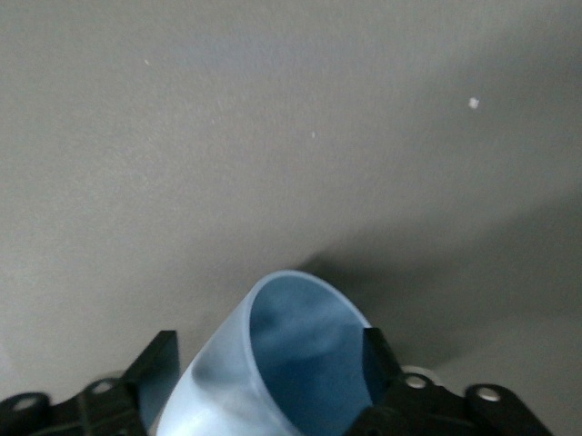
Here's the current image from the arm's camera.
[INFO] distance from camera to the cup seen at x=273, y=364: 177 mm
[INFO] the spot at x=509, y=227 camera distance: 147 mm
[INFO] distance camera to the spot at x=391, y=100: 143 mm
